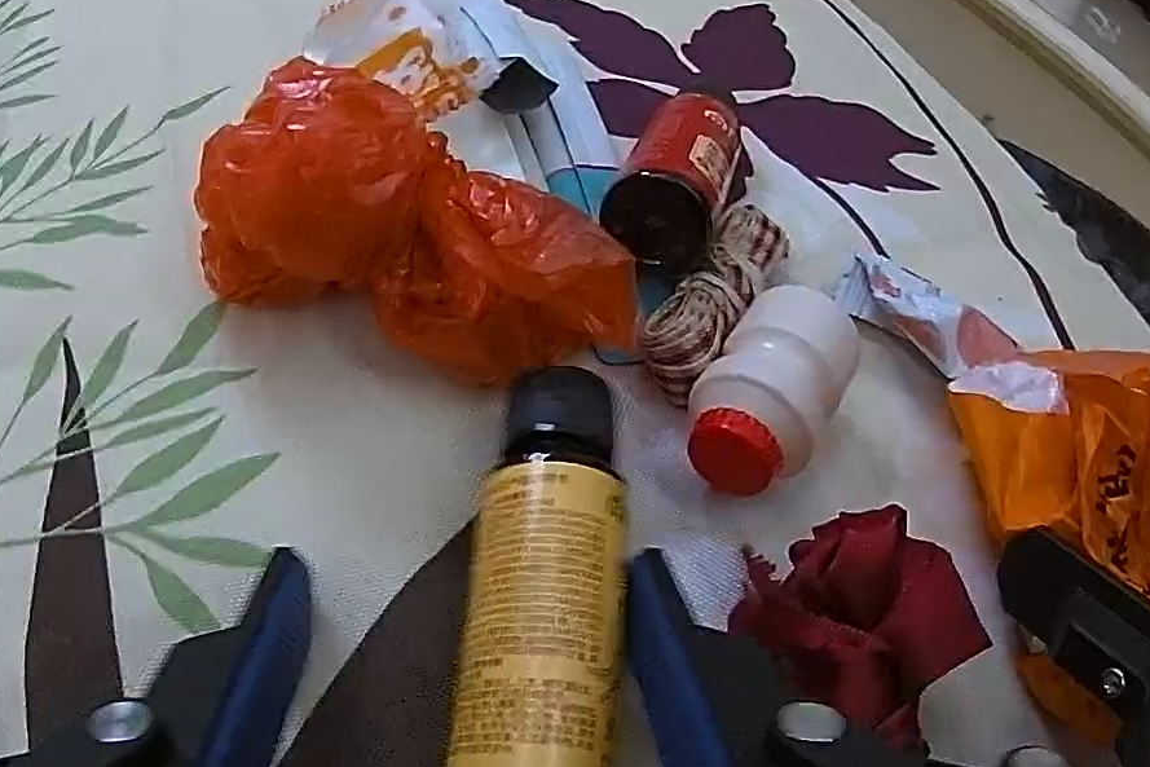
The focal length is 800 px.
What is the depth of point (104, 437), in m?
0.136
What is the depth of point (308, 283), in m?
0.148
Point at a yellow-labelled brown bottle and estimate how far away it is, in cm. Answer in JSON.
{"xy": [536, 673], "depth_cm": 10.0}
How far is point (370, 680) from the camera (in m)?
0.117
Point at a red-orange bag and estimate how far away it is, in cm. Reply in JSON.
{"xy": [327, 189], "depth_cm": 12.3}
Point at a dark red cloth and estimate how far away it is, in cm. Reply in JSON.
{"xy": [873, 615], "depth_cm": 10.4}
